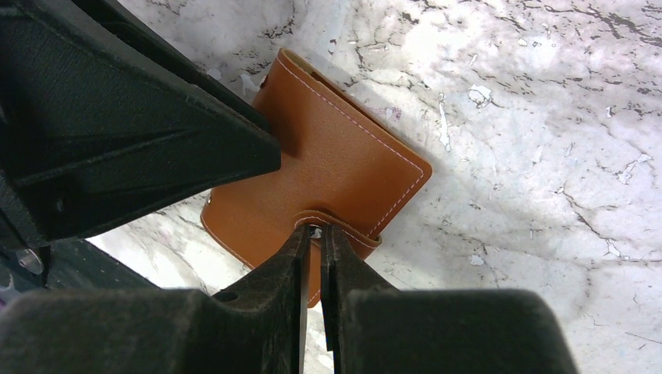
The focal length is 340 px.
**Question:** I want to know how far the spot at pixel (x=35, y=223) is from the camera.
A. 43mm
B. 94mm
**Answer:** B

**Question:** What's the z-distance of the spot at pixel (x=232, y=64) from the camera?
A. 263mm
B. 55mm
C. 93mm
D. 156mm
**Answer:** D

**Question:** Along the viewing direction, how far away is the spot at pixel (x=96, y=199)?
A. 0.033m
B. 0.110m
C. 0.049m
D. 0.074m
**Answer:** B

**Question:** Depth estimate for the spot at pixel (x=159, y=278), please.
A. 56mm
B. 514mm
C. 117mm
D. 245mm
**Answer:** D

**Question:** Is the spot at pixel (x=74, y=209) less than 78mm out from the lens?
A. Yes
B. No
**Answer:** B

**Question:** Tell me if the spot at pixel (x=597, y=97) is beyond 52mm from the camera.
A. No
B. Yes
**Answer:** B

